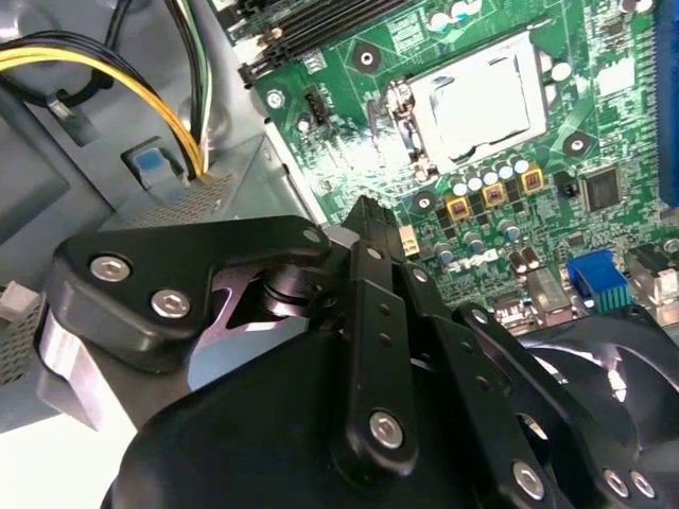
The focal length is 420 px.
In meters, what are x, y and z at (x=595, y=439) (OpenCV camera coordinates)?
(0.056, 0.041, 0.090)

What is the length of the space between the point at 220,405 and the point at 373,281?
0.053 m

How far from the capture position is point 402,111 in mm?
188

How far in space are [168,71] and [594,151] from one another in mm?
204

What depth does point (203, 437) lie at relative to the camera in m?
0.057

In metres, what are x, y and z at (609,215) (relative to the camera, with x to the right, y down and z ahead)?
(0.142, -0.019, 0.218)

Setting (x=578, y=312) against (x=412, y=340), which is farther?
(x=578, y=312)

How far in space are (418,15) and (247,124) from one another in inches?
3.59

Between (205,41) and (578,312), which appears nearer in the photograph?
(205,41)

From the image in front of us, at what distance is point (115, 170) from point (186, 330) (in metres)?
0.186

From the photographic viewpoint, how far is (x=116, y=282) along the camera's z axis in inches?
2.78

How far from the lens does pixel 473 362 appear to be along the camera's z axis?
9.1 centimetres

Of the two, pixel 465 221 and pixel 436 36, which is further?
pixel 465 221

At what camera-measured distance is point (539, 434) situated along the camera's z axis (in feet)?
0.324

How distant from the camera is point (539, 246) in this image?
0.230 m

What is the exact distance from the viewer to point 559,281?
0.787ft

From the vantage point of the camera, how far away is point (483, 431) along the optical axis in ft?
0.239
